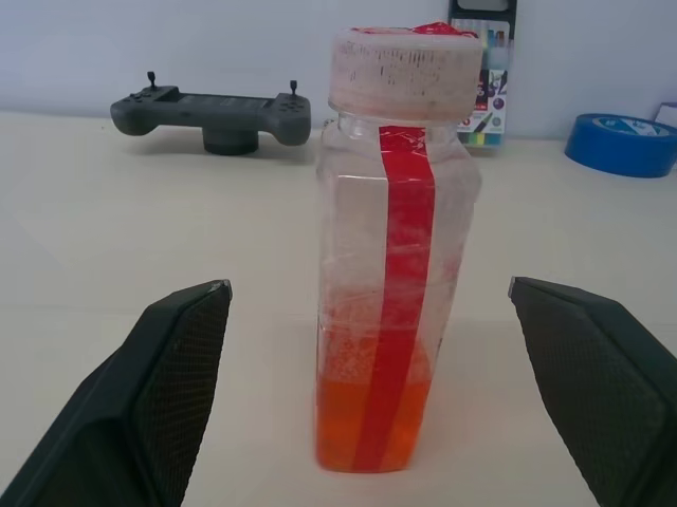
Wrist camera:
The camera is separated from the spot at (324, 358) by 14 centimeters.
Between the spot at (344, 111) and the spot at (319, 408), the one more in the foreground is the spot at (344, 111).
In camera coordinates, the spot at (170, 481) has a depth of 7 centimeters.
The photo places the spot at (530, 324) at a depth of 9 centimeters.
